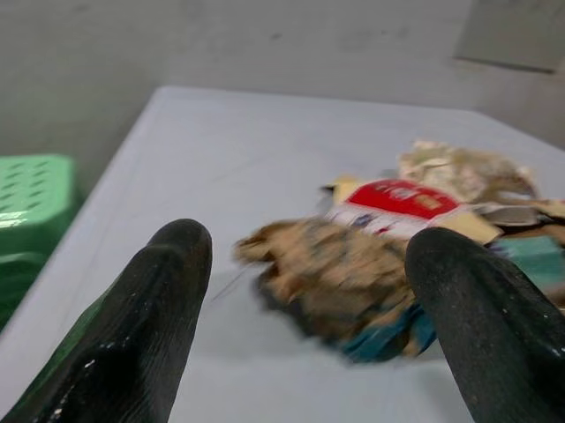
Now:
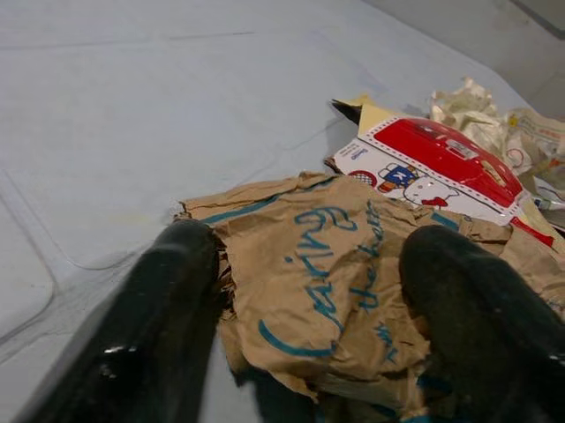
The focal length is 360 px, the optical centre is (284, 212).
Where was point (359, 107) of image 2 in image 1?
[335, 187]
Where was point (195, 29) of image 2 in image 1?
[224, 170]
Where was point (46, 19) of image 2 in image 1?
[145, 195]
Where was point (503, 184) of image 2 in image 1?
[435, 207]
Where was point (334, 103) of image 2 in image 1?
[320, 188]
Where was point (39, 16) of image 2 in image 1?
[141, 194]
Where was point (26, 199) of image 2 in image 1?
hidden
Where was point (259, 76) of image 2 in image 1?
[270, 186]
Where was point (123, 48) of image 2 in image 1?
[186, 196]
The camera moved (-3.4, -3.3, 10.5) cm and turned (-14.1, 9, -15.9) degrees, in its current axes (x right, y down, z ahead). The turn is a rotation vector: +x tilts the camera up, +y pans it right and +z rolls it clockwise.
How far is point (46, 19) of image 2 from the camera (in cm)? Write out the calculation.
Match in image 1: (145, 195)
Lens distortion: small
With the camera's turn undone = (145, 195) rotated by (14.1, -9, 15.9) degrees = (90, 47)
Disparity in x = 90 - 46 = 44 px
Pixels from centre = 90 - 284 = -194 px
Depth = (focal length * move right - pixels from centre * move ahead) / disparity = (360 * (-3.4) - (-194) * 10.5) / 44 = (-1224 - (-2037)) / 44 = 813 / 44 = 18.5 cm
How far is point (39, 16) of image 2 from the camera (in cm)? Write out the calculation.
Match in image 1: (141, 194)
Lens distortion: small
With the camera's turn undone = (141, 194) rotated by (14.1, -9, 15.9) degrees = (85, 44)
Disparity in x = 85 - 39 = 46 px
Pixels from centre = 85 - 284 = -199 px
Depth = (focal length * move right - pixels from centre * move ahead) / disparity = (360 * (-3.4) - (-199) * 10.5) / 46 = (-1224 - (-2089.5)) / 46 = 865.5 / 46 = 18.8 cm
